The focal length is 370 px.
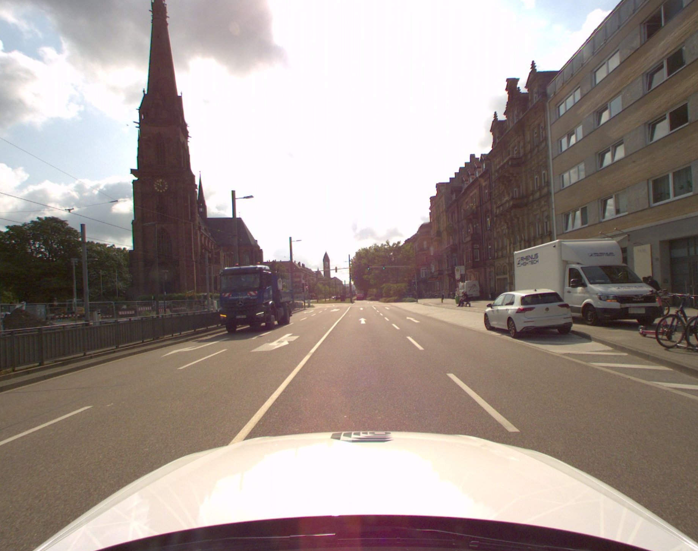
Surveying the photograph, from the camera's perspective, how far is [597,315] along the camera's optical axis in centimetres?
1231

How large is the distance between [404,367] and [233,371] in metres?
3.72

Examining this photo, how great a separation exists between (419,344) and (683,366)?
6036 millimetres

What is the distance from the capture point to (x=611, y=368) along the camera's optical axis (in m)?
6.86

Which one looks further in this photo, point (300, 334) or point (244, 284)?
point (244, 284)

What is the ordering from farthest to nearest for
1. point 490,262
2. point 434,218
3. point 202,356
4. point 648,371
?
point 434,218 → point 490,262 → point 202,356 → point 648,371

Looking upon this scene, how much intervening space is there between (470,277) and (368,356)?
48944 mm

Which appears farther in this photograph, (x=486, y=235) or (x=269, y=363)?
(x=486, y=235)

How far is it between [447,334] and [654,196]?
56.1 ft

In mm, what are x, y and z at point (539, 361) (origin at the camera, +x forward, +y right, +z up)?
(7794, 4127, -1842)

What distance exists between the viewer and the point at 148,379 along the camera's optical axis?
7.78m

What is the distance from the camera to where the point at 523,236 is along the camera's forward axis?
3572cm

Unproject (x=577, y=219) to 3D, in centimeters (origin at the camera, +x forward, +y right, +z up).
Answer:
(2778, 1732, 417)

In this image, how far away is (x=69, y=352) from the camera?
33.2 feet

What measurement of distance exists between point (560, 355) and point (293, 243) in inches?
1577

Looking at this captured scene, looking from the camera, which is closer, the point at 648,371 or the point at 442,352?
the point at 648,371

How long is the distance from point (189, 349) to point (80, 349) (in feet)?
10.00

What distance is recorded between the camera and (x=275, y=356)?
971 cm

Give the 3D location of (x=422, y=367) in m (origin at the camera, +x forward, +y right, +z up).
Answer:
(7.60, 1.54, -1.91)

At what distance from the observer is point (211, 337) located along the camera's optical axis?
16840 mm

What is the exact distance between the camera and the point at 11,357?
8.48 metres

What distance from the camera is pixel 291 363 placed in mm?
8509

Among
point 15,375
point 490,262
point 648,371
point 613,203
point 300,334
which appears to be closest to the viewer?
point 648,371
